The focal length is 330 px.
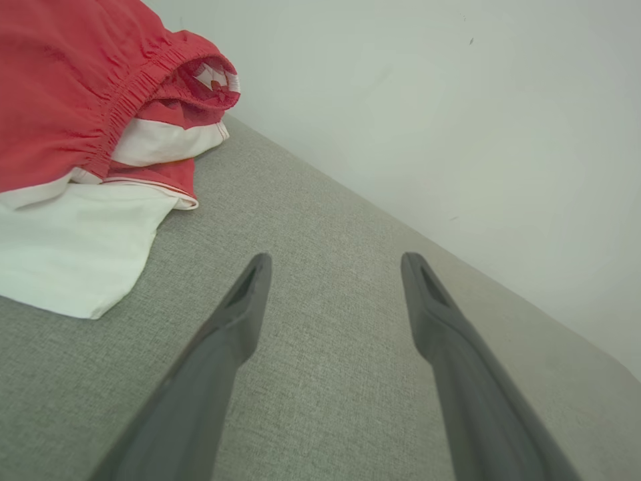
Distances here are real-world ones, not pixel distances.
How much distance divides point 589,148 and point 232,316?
27.08 inches

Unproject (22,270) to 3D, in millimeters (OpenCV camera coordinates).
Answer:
(-153, 16, 166)

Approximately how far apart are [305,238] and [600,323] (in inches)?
31.72

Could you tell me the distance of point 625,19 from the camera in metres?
0.441

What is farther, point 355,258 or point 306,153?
point 306,153

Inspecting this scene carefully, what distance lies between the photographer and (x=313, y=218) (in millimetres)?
339

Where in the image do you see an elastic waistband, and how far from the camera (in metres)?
(125,113), 0.214 metres

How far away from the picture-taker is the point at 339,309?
0.259 metres

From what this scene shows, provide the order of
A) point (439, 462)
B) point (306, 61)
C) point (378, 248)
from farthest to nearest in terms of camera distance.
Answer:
1. point (306, 61)
2. point (378, 248)
3. point (439, 462)

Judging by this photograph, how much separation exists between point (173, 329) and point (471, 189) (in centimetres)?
57.3

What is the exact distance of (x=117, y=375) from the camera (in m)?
0.161

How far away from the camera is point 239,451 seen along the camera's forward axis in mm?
162

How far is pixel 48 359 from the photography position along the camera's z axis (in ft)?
0.500

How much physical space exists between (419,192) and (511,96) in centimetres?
21.3

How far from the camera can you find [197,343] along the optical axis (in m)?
0.073

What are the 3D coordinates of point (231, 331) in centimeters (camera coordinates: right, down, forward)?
(-2.1, 2.2, 7.8)

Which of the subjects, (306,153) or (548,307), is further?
(548,307)

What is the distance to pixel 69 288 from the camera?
0.171 metres
